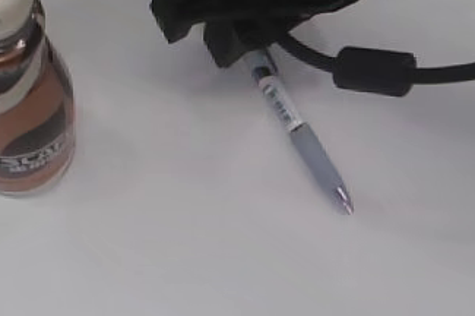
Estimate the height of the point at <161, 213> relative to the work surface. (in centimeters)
Approx. 0 centimetres
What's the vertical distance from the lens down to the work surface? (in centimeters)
Approx. 38 centimetres
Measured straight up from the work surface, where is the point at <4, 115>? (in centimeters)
Approx. 10 centimetres
